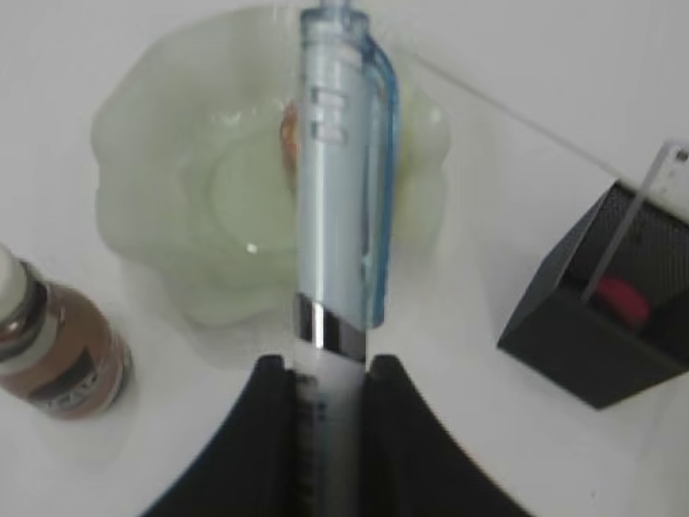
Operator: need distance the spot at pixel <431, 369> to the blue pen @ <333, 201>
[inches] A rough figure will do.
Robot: 14 inches.
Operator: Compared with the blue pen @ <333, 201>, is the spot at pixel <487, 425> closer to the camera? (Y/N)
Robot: N.
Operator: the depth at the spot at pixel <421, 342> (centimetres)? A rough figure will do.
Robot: 44 centimetres.
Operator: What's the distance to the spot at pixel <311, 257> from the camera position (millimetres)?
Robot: 104 millimetres.
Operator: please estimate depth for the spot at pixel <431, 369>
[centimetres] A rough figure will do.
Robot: 44 centimetres.
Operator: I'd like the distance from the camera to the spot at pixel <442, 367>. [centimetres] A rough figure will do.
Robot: 44 centimetres.
